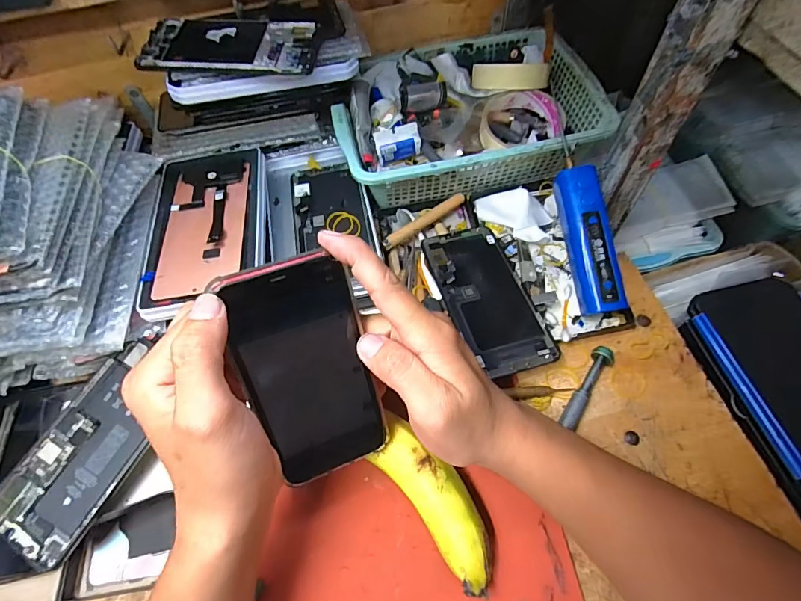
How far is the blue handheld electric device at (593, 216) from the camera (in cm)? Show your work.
Endpoints: (565, 134), (605, 314)
True size ≈ 16.6 cm
Apparent size = √((605 - 565)² + (314 - 134)²) = 184 px
Focal length ≈ 420 px
Distance = focal length × true size / apparent size = 420 × 16.6 / 184 = 37.9 cm
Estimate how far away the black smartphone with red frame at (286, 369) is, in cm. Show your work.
Endpoints: (270, 263), (342, 466)
True size ≈ 13.2 cm
Apparent size = √((342 - 270)² + (466 - 263)²) = 215 px
Distance = focal length × true size / apparent size = 420 × 13.2 / 215 = 25.8 cm
